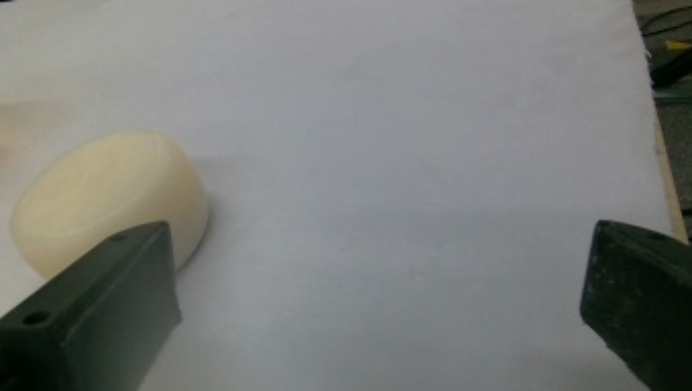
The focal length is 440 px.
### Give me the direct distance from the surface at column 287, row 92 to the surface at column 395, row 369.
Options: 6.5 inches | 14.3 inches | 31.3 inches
6.5 inches

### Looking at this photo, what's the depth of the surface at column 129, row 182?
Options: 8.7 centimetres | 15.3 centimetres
15.3 centimetres

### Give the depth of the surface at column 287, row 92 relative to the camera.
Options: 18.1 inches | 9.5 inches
9.5 inches

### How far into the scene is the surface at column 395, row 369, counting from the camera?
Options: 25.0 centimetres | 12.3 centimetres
12.3 centimetres

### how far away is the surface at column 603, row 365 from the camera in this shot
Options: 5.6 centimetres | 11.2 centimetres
11.2 centimetres

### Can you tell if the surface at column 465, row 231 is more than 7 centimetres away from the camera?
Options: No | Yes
Yes

